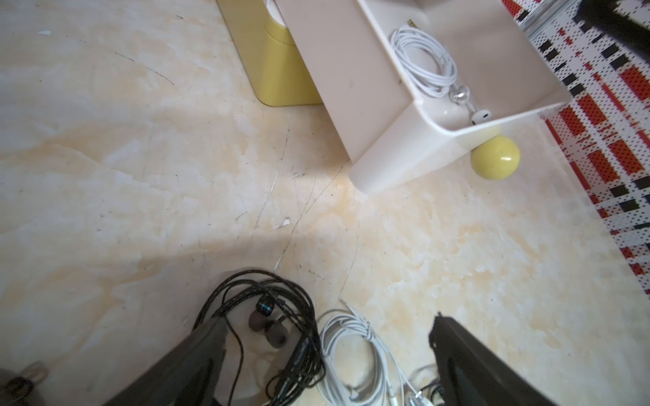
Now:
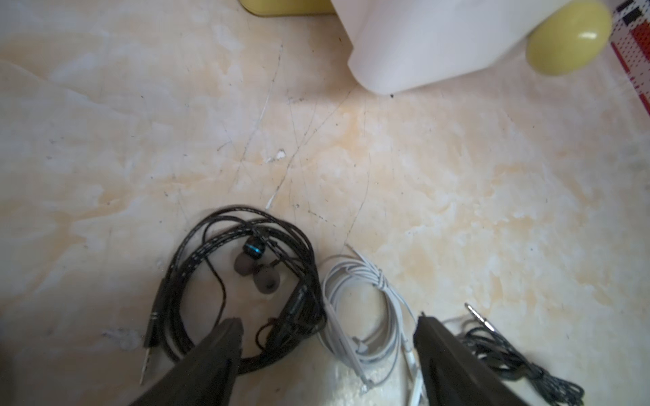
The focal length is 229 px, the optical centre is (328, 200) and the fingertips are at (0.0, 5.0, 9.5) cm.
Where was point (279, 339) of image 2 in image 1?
[284, 389]
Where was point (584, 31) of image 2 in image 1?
[503, 156]
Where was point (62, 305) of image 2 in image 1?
[101, 362]
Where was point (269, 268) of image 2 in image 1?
[278, 324]
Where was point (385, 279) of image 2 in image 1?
[372, 331]
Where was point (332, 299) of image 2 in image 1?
[329, 351]
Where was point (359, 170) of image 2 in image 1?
[350, 233]
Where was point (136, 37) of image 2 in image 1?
[174, 125]
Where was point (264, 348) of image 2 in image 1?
[272, 398]
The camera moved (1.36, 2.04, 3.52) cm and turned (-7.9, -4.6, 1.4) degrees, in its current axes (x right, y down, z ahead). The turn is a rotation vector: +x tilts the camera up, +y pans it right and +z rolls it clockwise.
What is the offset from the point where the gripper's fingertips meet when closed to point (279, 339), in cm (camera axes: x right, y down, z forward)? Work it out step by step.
Same point in image 1: (284, 389)
Lens distortion: small
Without the rotation = (284, 389) rotated by (7.9, 4.6, -1.4) degrees = (310, 340)
Shift in x = 310 − 279 = 31 px
Pixels from centre = 310 − 328 = -18 px
Depth = (focal length × move right − pixels from centre × move ahead) / shift = (229 × 1.36 − (-18) × 3.52) / 31 = (311.44 − (-63.36)) / 31 = 374.8 / 31 = 12.1 cm
Right of the camera ≈ -2.6 cm
Down from the camera ≈ 6.9 cm
Offset = (right, down, depth) − fingertips = (-2.6, 6.9, 12.1) − (0.0, 5.0, 9.5) = (-2.6, 1.9, 2.6) cm
Between the fingers? no
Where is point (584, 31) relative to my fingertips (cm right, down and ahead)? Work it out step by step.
Same point in image 1: (503, 156)
Lens distortion: small
Without the rotation = (503, 156) rotated by (7.9, 4.6, -1.4) degrees = (541, 113)
Shift in y = 113 − 31 = 82 px
Pixels from centre = 113 − 200 = -87 px
Depth = (focal length × move down − pixels from centre × move ahead) / shift = (229 × 2.04 − (-87) × 3.52) / 82 = (467.16 − (-306.24)) / 82 = 773.4 / 82 = 9.4 cm
Right of the camera ≈ 10.6 cm
Down from the camera ≈ -6.6 cm
Offset = (right, down, depth) − fingertips = (10.6, -6.6, 9.4) − (0.0, 5.0, 9.5) = (10.6, -11.6, -0.1) cm
Between the fingers? no
